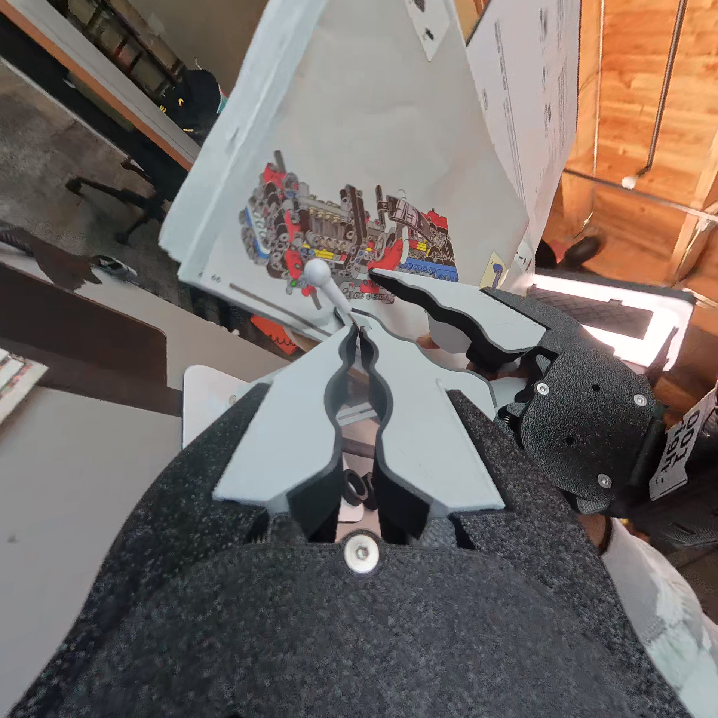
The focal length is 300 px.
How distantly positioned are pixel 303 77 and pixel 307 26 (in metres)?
0.018

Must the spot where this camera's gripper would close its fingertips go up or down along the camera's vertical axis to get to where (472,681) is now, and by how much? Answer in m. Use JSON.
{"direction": "down", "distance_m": 0.056}

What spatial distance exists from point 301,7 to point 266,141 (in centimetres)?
5.4

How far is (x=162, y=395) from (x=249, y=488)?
25.1 cm

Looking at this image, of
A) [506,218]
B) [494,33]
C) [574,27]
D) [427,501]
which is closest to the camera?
[427,501]

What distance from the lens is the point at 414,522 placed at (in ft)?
0.231

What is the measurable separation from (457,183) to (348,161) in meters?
0.094

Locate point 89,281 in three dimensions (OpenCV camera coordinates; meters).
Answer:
(-0.264, -0.076, 0.295)

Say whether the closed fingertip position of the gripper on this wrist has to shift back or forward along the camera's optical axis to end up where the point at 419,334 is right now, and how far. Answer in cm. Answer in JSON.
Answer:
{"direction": "forward", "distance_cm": 7.5}

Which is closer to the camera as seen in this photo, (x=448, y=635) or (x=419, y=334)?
(x=448, y=635)

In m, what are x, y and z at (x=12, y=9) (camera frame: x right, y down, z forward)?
(-0.943, -0.951, 0.819)

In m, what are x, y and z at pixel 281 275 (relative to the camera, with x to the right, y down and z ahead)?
(-0.038, -0.040, 0.145)

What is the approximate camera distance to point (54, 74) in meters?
0.975

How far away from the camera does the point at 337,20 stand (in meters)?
0.130

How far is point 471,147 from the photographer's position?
20.6cm

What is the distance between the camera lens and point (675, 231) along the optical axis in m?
3.097

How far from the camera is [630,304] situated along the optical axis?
42.8 cm

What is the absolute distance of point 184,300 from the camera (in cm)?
177.8

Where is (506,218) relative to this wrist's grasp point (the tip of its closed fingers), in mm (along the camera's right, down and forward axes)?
(127, -107, 107)

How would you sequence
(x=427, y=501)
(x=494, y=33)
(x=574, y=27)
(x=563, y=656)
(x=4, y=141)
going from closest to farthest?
1. (x=563, y=656)
2. (x=427, y=501)
3. (x=494, y=33)
4. (x=574, y=27)
5. (x=4, y=141)

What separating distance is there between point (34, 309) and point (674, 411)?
5360 mm

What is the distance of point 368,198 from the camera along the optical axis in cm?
16.5

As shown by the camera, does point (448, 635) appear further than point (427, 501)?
No

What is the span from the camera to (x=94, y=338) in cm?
25.3

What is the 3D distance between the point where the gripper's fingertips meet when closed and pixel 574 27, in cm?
44.1

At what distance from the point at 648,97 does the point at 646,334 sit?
354.5 cm
